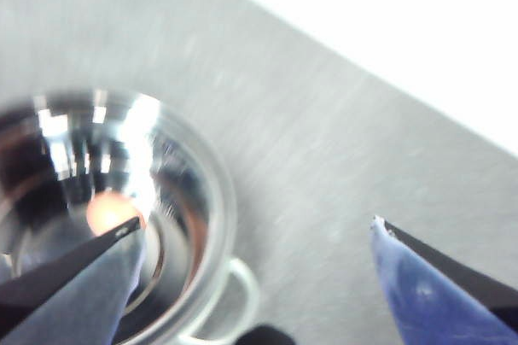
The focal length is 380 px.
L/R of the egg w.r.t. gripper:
Left
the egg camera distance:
38 centimetres
